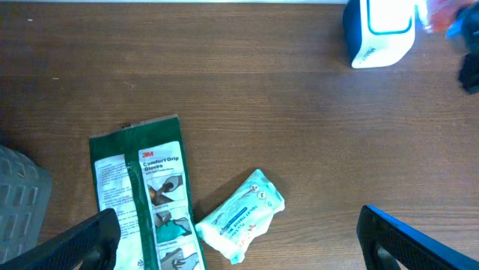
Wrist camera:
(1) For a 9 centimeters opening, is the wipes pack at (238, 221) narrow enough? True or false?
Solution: true
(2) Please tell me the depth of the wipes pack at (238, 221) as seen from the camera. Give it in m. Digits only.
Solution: 0.318
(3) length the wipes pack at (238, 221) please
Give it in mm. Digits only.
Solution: 115
